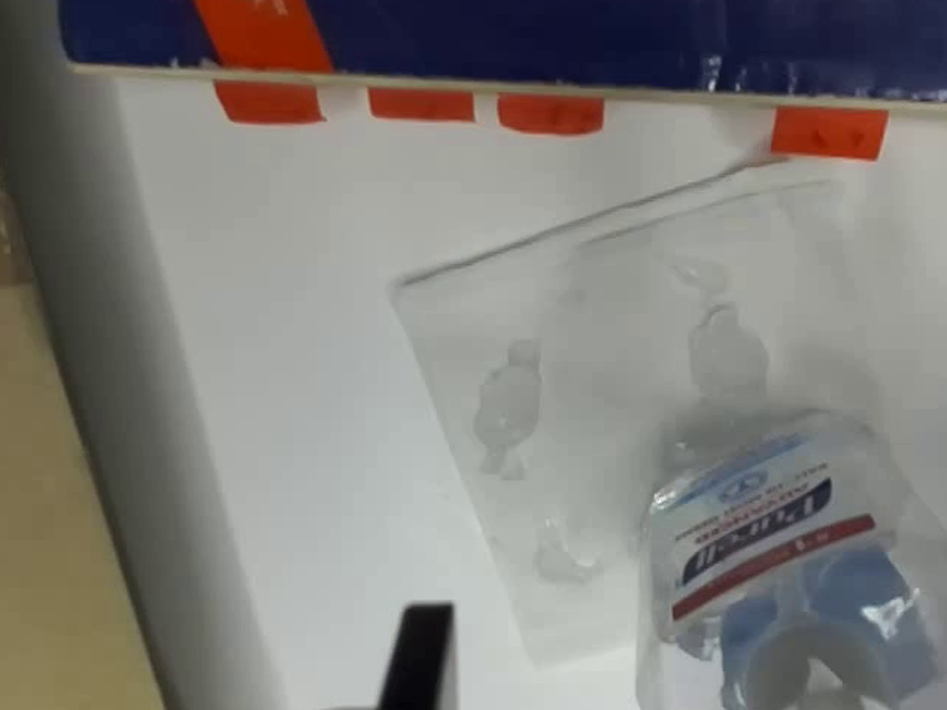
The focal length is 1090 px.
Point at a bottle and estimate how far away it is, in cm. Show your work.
Position in the image: (801, 566)
Edge pixels: (643, 620), (946, 658)
Apparent size = √((946 − 643)² + (658 − 620)²) = 305 px
Actual size ≈ 6.5 cm
Distance = focal length × actual size ÷ apparent size = 1090 × 6.5 ÷ 305 = 23.2 cm
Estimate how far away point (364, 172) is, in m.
0.293
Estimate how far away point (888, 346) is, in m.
0.301
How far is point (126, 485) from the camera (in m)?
0.333
